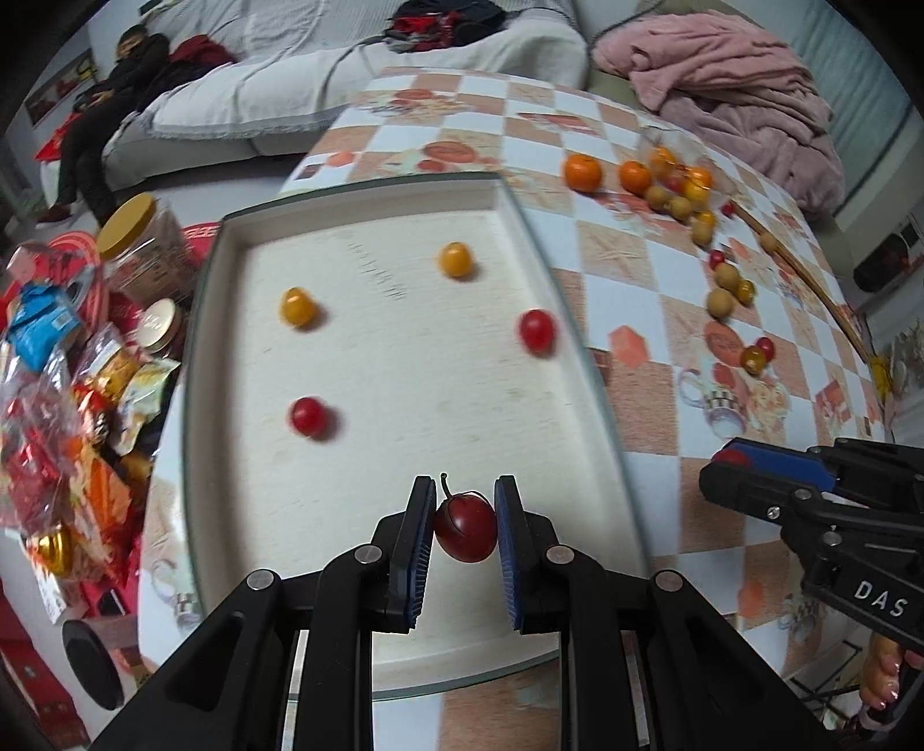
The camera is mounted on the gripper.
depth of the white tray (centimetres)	19
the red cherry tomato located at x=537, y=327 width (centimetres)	2
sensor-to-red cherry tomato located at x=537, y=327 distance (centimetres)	19
